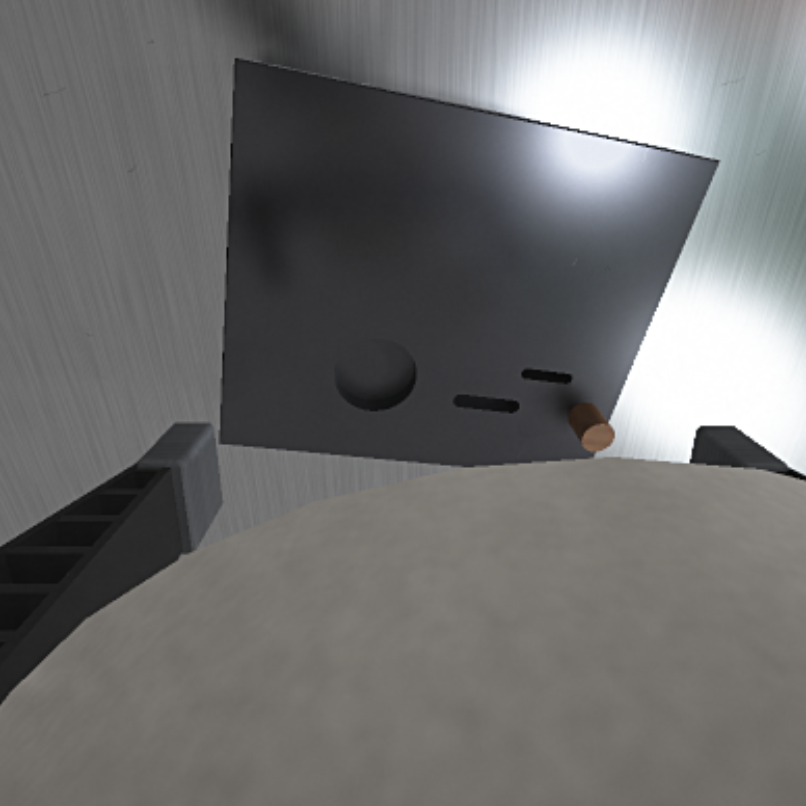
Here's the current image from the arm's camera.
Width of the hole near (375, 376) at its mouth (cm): 2.7
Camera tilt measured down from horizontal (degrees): 58
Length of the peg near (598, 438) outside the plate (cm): 1.4
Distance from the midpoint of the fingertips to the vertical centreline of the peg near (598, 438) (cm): 7.2
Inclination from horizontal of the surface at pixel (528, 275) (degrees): 0
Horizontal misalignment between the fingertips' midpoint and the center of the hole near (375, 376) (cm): 2.2
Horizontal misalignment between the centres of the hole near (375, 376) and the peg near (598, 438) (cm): 7.7
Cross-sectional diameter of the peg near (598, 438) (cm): 1.1
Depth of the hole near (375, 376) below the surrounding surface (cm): 0.7
